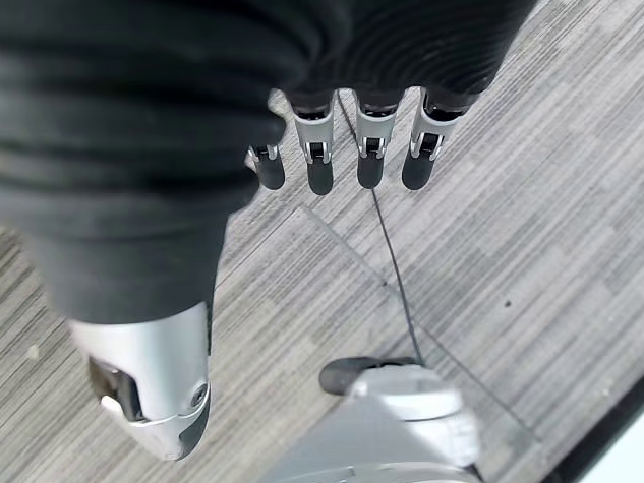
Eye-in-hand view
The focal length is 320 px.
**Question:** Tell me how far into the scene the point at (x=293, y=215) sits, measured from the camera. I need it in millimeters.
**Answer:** It's 597 mm away.

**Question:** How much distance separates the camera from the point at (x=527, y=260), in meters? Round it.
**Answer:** About 0.56 m from the camera.

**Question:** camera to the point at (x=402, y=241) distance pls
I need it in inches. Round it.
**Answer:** The point at (x=402, y=241) sits about 23 in away.

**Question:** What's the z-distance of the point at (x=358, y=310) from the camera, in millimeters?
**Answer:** It's roughly 565 mm from the lens.

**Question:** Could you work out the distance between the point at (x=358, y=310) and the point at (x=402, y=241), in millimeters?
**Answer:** approx 146 mm

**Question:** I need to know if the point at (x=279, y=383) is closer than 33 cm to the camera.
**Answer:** no

